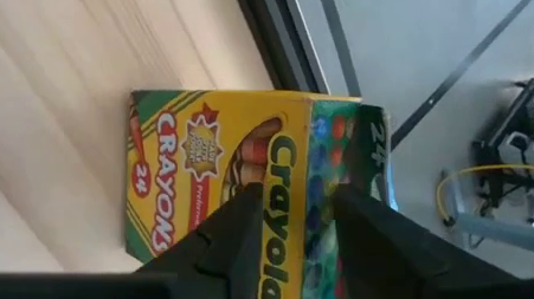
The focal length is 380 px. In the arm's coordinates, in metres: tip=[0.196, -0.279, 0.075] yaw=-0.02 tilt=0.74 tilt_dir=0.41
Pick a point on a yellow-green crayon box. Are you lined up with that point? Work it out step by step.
Yellow-green crayon box: pixel (288, 161)
Where the gripper would land if lowered straight down: (305, 198)
Error right in the image ≈ -0.010 m
Error up in the image ≈ 0.012 m
Image right, in the arm's axes = (cos(yaw), sin(yaw)) = (cos(-0.02), sin(-0.02)) = (1.000, -0.020)
Image up, in the arm's axes = (-sin(yaw), cos(yaw)) = (0.020, 1.000)
Move = error right × image right + error up × image up = -0.010 × (1.000, -0.020) + 0.012 × (0.020, 1.000) = (-0.010, 0.012) m
New position = tip + move = (0.196, -0.279) + (-0.010, 0.012) = (0.186, -0.267) m
Length of the move = √((-0.010)² + 0.012²) = 0.016 m
Lined up (within 0.02 m)? 0.016 < 0.02, so yes
